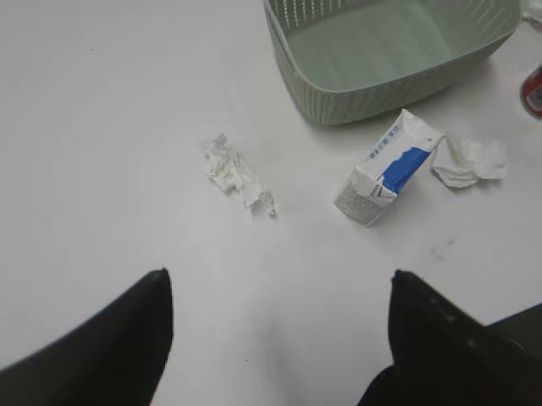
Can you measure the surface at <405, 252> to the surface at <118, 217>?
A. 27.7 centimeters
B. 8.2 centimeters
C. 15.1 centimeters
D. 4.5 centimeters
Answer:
A. 27.7 centimeters
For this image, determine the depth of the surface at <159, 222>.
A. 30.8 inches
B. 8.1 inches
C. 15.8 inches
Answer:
C. 15.8 inches
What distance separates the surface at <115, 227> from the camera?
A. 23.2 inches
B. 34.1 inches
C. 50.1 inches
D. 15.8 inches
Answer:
D. 15.8 inches
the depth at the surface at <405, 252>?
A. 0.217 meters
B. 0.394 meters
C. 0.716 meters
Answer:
B. 0.394 meters
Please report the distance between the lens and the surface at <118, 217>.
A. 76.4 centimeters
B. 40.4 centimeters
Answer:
B. 40.4 centimeters
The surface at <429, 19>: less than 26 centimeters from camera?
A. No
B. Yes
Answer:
A. No
